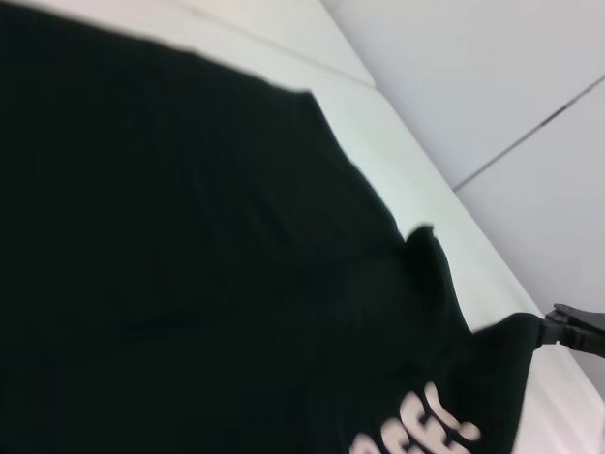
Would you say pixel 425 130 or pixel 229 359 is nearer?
pixel 229 359

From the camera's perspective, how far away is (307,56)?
778 mm

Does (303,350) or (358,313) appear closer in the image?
(303,350)

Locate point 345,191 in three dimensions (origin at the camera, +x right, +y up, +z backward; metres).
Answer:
(0.041, 0.035, -0.567)

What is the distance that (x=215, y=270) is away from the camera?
349mm

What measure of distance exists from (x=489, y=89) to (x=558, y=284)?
1.031 ft

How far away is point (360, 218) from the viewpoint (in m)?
0.550

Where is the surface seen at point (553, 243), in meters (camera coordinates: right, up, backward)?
(0.375, -0.025, -0.896)

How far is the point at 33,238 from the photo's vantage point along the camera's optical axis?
26.9cm

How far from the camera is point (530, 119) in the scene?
0.898 meters

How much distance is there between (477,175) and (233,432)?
2.456ft

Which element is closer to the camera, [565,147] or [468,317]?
[468,317]

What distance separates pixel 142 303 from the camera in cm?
29.3

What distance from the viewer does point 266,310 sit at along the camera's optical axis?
36.4cm

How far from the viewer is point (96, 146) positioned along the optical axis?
339 mm

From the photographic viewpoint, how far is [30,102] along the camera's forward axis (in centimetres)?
32.1

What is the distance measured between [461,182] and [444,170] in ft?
0.106

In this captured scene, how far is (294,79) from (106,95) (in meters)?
0.341

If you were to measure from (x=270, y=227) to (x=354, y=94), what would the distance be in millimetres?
478

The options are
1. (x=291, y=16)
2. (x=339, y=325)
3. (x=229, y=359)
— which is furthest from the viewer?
(x=291, y=16)

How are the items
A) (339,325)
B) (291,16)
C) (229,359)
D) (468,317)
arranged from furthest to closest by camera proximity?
(291,16) > (468,317) > (339,325) > (229,359)

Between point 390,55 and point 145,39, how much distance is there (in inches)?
23.76

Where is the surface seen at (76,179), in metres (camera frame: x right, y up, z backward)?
(-0.119, 0.025, -0.311)
